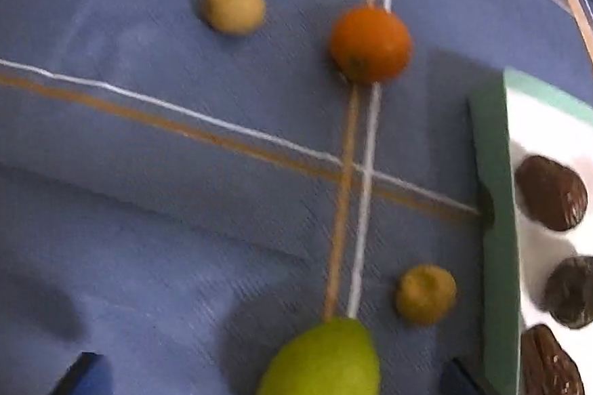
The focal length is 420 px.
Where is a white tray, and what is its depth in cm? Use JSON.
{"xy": [494, 302], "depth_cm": 16.6}
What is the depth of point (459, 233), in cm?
17.9
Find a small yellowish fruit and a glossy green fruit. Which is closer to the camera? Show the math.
Small yellowish fruit: at (426, 295), depth ~ 15.0 cm
Glossy green fruit: at (318, 393), depth ~ 11.9 cm
Compare the depths: 11.9 < 15.0
Answer: glossy green fruit
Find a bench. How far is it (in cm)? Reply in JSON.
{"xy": [64, 180], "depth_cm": 13.7}
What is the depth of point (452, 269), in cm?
17.5
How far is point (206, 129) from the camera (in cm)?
15.5
